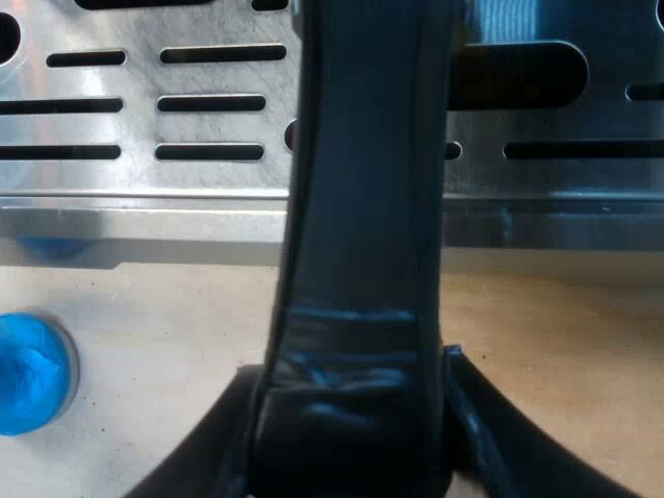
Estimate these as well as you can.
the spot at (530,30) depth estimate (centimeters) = 19
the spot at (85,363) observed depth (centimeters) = 28
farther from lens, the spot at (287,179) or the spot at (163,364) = spot at (163,364)
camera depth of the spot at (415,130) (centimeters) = 10
